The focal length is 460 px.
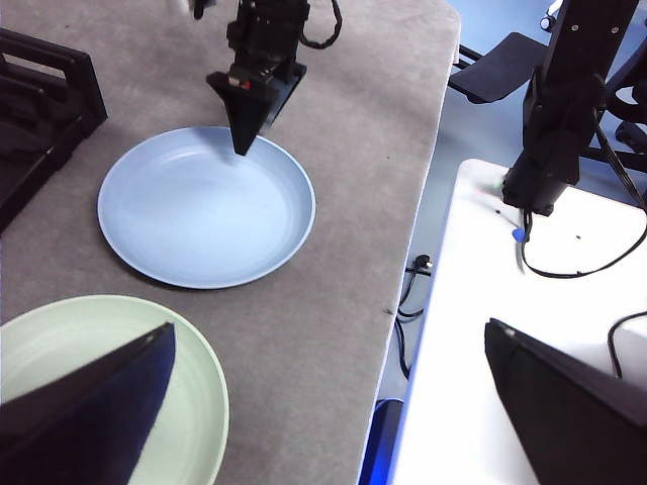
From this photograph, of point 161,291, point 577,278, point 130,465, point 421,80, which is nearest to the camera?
point 130,465

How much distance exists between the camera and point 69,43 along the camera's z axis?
0.580 meters

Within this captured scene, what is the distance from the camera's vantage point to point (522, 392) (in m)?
0.112

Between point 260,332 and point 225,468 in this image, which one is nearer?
point 225,468

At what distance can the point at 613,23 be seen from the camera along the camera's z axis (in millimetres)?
378

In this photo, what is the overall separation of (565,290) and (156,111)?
489 millimetres

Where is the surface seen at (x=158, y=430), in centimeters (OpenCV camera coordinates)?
(-12.6, 13.7, 33.7)

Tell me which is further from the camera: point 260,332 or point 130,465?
point 260,332

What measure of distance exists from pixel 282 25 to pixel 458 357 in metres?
0.336

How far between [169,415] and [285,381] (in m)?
0.090

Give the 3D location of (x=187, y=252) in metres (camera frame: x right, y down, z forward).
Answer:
(-0.134, 0.008, 0.429)

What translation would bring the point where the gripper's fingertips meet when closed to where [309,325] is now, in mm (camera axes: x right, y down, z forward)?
(-19, 46, 273)

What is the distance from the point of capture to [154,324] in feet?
1.214

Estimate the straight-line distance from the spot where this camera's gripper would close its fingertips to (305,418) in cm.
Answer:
25.3

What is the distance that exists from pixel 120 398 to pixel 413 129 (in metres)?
0.531

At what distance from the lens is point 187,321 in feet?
1.287

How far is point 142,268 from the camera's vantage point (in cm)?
39.6

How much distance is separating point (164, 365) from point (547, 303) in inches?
16.74

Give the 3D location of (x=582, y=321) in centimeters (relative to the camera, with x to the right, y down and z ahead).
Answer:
(24.6, 7.7, 45.2)

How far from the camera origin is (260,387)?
0.369 m

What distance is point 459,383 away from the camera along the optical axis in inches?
15.68

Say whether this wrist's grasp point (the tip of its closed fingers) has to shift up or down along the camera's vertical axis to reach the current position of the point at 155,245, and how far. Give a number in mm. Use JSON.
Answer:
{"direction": "up", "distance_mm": 25}

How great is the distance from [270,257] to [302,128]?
190 millimetres

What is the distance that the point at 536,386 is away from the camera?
0.106 meters

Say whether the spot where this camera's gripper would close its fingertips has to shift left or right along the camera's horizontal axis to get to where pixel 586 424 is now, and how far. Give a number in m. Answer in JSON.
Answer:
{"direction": "right", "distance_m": 0.050}

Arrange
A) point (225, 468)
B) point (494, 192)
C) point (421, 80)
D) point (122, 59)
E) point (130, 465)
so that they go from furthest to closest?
point (421, 80) > point (122, 59) > point (494, 192) > point (225, 468) > point (130, 465)

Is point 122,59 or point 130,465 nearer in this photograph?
point 130,465
